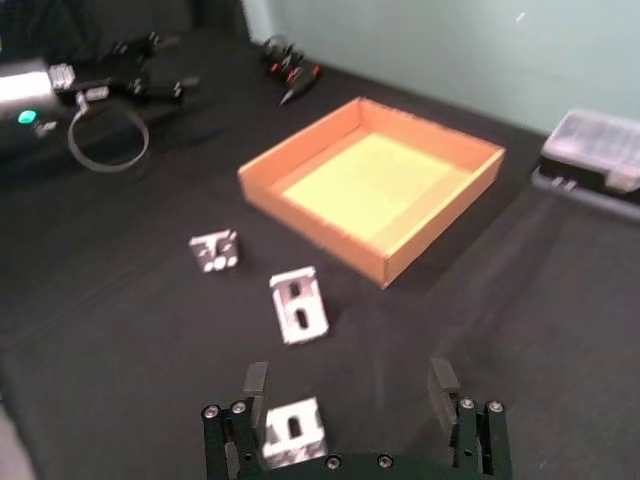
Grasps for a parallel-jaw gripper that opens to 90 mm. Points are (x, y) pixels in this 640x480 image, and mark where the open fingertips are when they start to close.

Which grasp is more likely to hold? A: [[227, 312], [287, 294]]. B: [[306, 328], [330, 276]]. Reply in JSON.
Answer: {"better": "B", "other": "finger_hits_object"}

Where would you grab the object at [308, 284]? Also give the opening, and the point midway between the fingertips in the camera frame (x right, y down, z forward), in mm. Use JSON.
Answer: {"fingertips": [[259, 313], [333, 288]], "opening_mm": 65, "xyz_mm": [-19, 50, 331]}

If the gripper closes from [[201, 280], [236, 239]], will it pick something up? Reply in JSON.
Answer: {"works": true}

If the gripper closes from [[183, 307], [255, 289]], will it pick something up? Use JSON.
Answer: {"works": false, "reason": "misses"}

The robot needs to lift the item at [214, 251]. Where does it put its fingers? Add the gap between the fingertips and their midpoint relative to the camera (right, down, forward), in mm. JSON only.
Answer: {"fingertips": [[183, 273], [253, 247]], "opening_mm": 69, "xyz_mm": [-95, 18, 372]}

